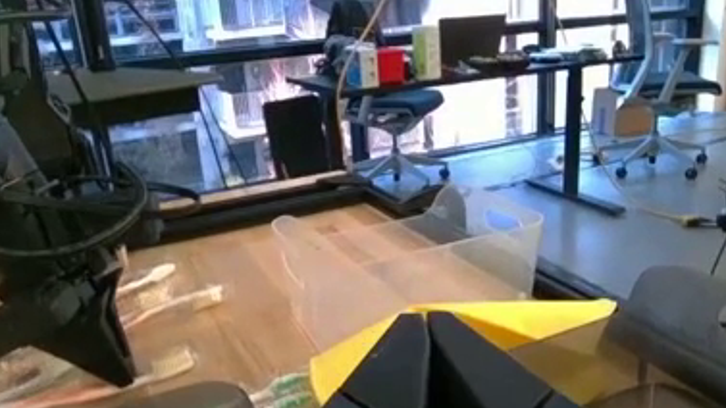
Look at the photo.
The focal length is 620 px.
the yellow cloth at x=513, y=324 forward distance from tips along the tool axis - 10.9 in
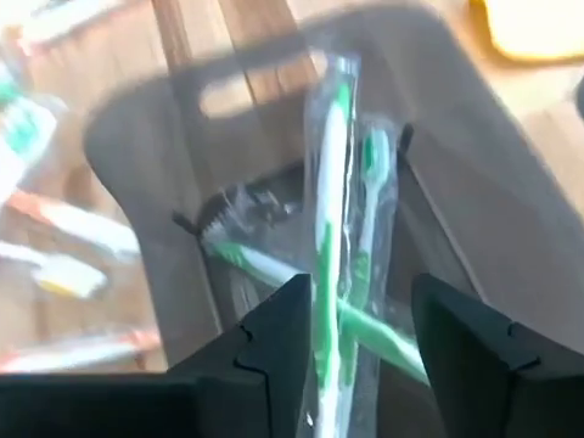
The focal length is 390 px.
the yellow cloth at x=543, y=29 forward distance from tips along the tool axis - 6.4 in
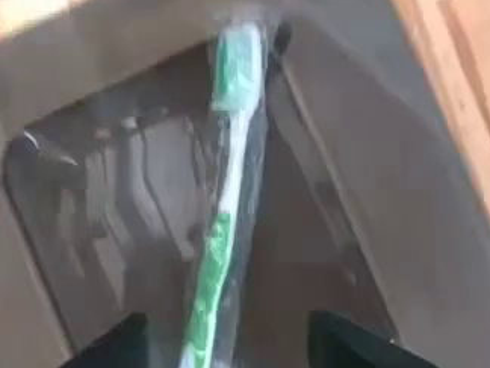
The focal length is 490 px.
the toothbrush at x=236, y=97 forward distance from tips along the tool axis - 3.3 in
